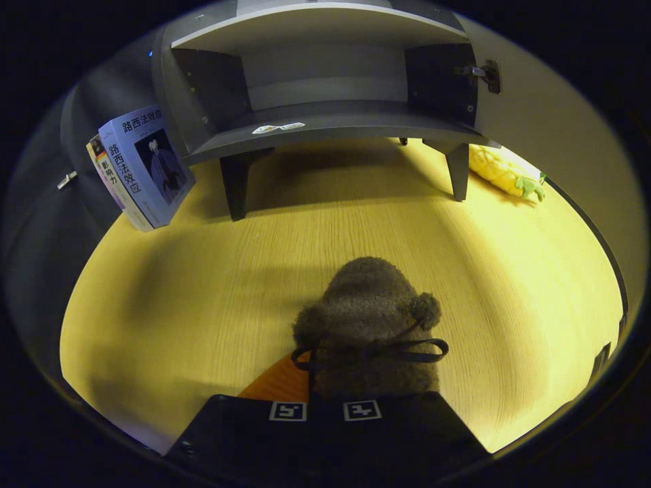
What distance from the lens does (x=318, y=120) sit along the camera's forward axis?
0.717 feet

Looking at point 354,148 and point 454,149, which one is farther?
point 354,148

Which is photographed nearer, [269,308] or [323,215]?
[269,308]

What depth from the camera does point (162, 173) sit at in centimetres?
30.9

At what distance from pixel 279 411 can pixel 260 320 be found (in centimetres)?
13.7

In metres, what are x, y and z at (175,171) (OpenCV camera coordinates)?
(-0.303, -0.172, 0.355)

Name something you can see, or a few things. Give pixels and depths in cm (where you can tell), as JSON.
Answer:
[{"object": "counter", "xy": [192, 291], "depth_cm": 21.4}, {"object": "shoe cabinet", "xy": [321, 125], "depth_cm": 19.8}, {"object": "book", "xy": [148, 166], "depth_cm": 26.4}, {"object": "fuzzy shoe", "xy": [368, 318]}]

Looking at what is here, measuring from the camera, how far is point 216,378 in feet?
0.48

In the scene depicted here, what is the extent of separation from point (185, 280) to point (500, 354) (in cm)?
34.9

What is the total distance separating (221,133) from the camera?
0.24 meters

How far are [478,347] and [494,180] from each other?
1.046 ft

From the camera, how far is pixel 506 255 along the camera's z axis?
0.675 ft

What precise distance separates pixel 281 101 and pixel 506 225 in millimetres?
499

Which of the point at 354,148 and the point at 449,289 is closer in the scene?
the point at 449,289

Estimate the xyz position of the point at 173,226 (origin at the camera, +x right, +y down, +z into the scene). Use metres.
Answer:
(-0.254, -0.036, 0.311)

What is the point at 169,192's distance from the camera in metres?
0.33

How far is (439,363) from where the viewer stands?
0.459 ft

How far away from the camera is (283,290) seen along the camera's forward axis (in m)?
0.21
